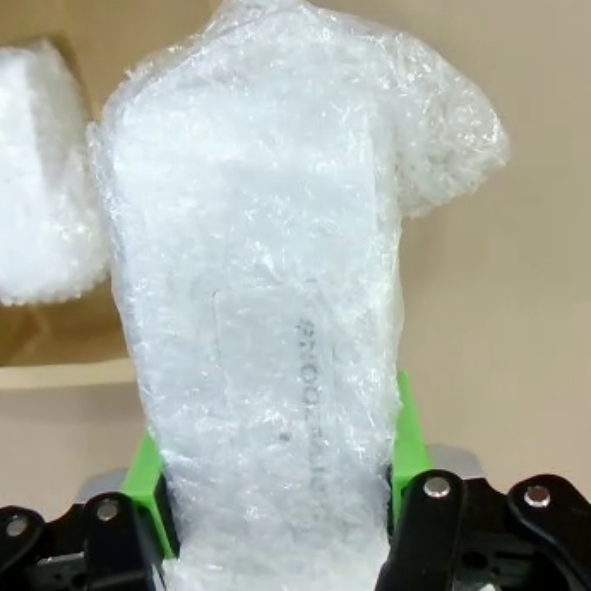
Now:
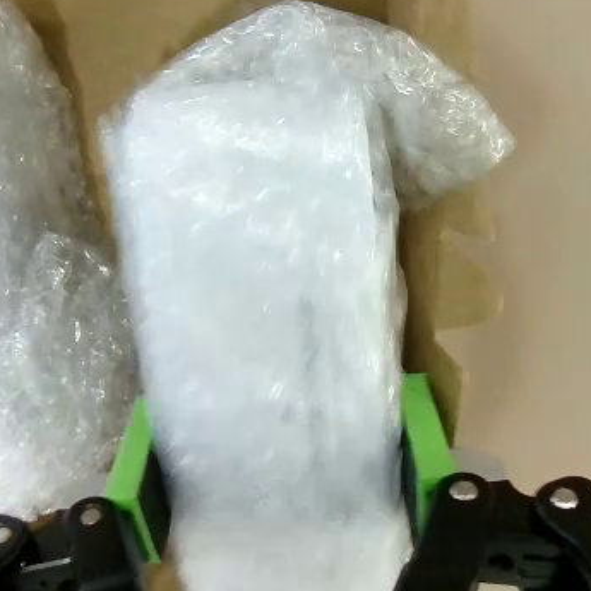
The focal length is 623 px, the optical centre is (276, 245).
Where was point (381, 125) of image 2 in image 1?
moved
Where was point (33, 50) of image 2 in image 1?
[60, 63]
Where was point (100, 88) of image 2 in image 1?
[95, 81]
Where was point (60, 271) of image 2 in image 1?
[81, 161]
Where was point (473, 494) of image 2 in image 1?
on the gripper
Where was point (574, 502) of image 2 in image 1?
on the gripper
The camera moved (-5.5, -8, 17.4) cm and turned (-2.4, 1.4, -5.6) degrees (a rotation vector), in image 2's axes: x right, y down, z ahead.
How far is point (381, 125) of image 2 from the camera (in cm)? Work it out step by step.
Match in image 1: it moved, so can't triangulate
Depth ~ 11.0 cm
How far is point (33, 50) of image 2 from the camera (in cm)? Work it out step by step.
Match in image 1: (60, 63)
Lens distortion: too large to triangulate
Depth ~ 16.3 cm
